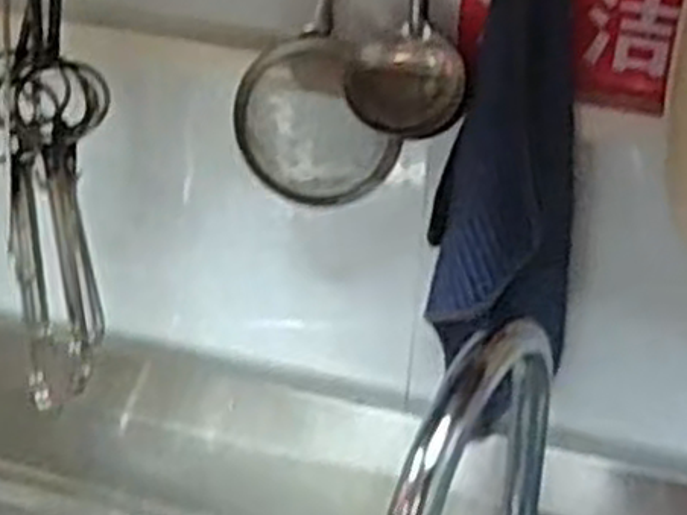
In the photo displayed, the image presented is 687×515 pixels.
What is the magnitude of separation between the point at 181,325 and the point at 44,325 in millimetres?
135

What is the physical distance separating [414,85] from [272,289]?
0.23 metres

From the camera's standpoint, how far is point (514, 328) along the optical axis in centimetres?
53.4

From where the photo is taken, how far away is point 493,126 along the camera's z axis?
1.923 feet

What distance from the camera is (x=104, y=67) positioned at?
0.68 metres

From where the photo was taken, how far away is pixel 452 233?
0.62m

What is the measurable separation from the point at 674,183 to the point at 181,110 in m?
0.32

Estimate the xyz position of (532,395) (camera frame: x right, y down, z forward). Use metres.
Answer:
(0.105, 0.075, 0.595)

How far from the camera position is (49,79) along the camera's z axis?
0.58 m

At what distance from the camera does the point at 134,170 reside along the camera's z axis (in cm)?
72.4

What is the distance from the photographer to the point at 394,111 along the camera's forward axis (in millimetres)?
575

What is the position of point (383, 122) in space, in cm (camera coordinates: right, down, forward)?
(2.2, -7.5, 57.7)

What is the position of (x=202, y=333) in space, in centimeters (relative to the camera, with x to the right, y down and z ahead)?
(-10.3, 5.4, 78.0)

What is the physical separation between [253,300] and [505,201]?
0.23 meters

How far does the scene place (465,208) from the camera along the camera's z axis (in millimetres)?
613

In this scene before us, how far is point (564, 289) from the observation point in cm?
64.8
